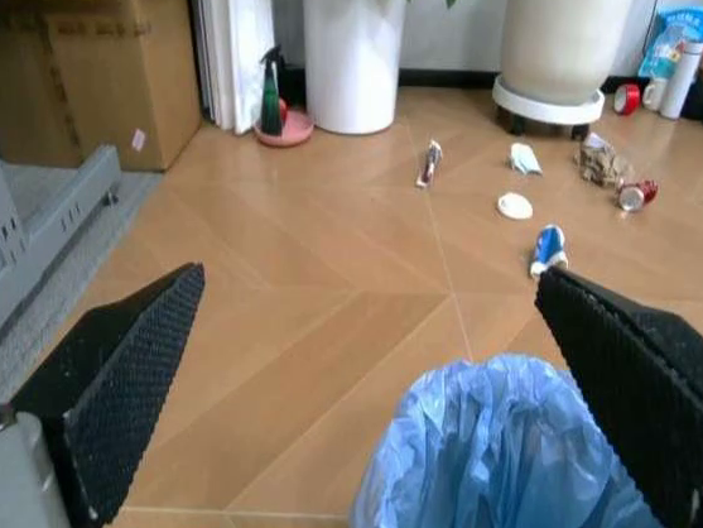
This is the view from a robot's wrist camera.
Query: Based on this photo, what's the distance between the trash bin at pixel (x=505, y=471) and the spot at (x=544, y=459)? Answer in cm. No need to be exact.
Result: 4
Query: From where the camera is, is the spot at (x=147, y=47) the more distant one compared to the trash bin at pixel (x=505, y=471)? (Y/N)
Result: Y.
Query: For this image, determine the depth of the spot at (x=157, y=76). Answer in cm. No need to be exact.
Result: 118
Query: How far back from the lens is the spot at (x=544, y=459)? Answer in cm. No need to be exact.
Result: 38
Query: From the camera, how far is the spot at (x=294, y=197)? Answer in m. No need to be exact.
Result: 1.18
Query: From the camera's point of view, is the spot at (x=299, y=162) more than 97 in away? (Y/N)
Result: N.
